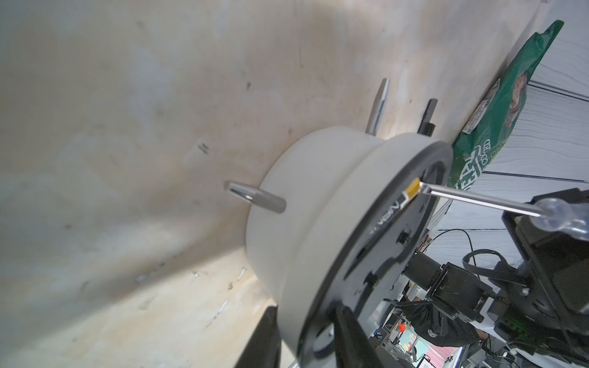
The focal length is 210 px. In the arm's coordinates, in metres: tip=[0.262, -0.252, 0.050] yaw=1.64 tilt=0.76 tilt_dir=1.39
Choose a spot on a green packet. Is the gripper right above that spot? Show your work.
Green packet: pixel (483, 136)
Spot straight below the gripper: (301, 311)
Offset right in the picture ≈ 0.370 m
Offset up in the picture ≈ -0.023 m (measured in the arm's xy plane; from this camera angle, the point appears above the landing spot)
Picture right, in the arm's axes = (cos(yaw), sin(yaw)) = (cos(1.64), sin(1.64)) = (-0.069, 0.998)
Picture up, in the arm's axes = (-sin(yaw), cos(yaw)) = (-0.998, -0.069)
Move = offset right × picture right + offset up × picture up = 0.370 × (-0.069, 0.998) + (-0.023) × (-0.998, -0.069) = (-0.003, 0.371) m
Target = tip + move = (0.262, -0.252) + (-0.003, 0.371) = (0.259, 0.119) m
Distance to move = √((-0.003)² + 0.371²) = 0.371 m
Lined up (within 0.02 m)? 0.371 ≥ 0.02, so no
